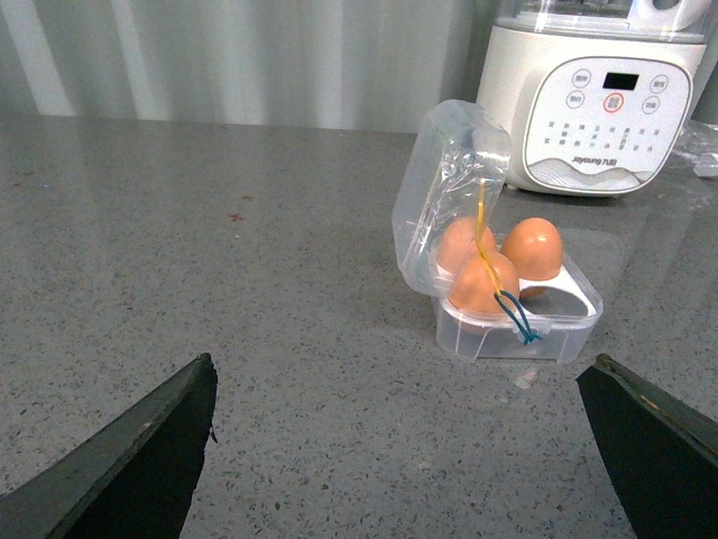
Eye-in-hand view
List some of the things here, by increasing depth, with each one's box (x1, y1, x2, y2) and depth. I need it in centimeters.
1. clear plastic egg carton: [393, 101, 602, 364]; 22.8 cm
2. brown egg: [436, 217, 497, 274]; 25.5 cm
3. brown egg: [448, 250, 519, 314]; 25.7 cm
4. brown egg: [500, 218, 563, 281]; 29.6 cm
5. white blender: [477, 0, 718, 197]; 43.0 cm
6. clear plastic bag: [666, 120, 718, 177]; 61.1 cm

